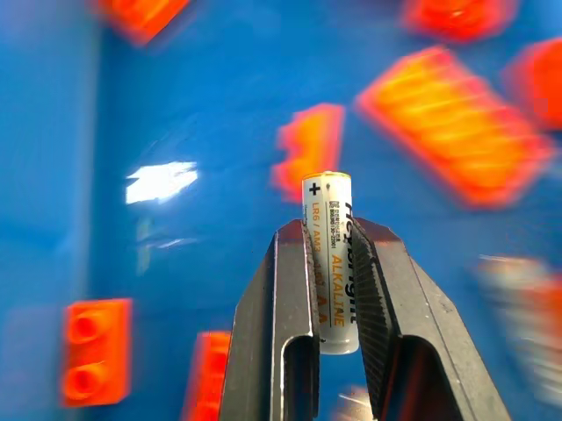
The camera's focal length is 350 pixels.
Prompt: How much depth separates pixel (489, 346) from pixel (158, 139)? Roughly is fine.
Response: ~0.04 m

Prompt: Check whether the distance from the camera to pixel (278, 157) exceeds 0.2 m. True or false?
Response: False

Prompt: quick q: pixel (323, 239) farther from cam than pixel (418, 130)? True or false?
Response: False

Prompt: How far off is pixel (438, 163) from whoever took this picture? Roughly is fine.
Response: ~0.14 m

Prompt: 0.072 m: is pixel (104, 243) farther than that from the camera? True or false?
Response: True

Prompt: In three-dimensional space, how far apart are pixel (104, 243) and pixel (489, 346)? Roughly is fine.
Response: ~0.15 m

